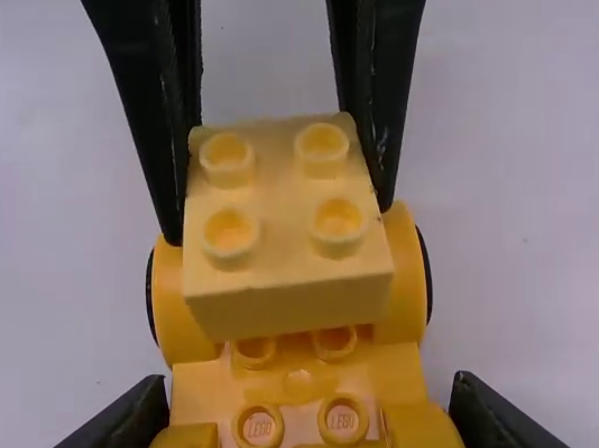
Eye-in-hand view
**Question:** Align with the thin black tyre seen at (427, 272): left or right?
**Answer:** Right!

**Question:** What forward advance puts the fingertips level with the thin black tyre seen at (427, 272) in cm?
**Answer:** Close to 1.3 centimetres.

**Question:** gripper cam: up or down to line up with the thin black tyre seen at (427, 272)?
**Answer:** In the picture, up.

